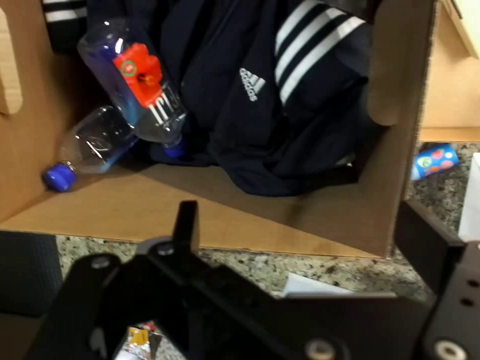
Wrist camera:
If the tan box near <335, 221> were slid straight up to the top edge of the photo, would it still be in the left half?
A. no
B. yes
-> A
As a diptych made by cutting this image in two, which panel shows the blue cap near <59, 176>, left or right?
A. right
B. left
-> B
